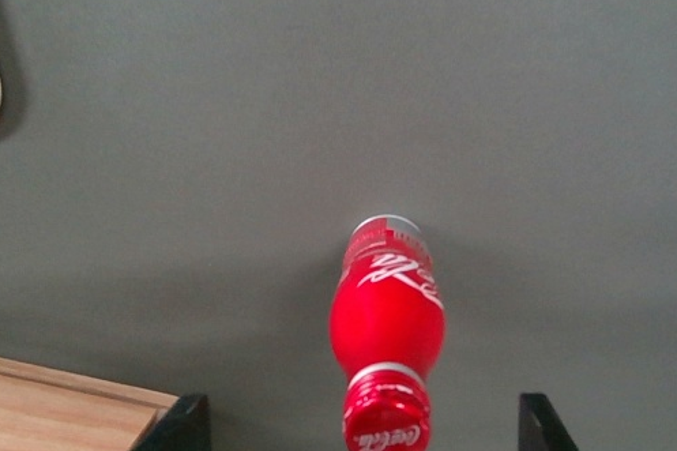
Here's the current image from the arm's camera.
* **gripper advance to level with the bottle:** 0.045 m
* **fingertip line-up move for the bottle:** 0.008 m right and 0.014 m up
